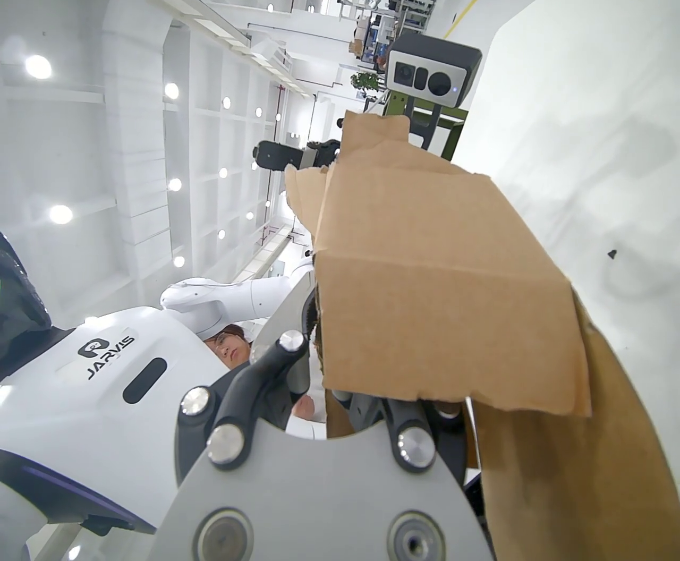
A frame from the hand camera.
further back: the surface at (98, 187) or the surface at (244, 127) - The surface at (244, 127).
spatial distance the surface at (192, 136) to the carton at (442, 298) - 5.27 metres.
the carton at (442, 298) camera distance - 0.07 metres.
